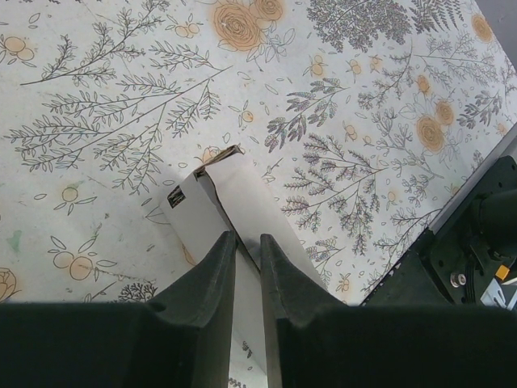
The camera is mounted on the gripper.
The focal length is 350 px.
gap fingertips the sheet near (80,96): 5.7 in
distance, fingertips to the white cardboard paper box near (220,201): 0.9 in
